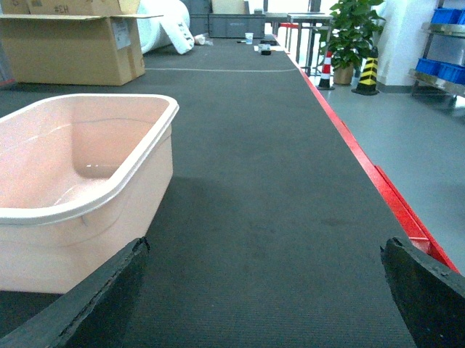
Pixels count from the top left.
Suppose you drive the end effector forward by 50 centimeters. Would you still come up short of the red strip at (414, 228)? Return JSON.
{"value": false}
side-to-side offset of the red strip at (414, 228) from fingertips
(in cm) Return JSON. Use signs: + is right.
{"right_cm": 25.7}
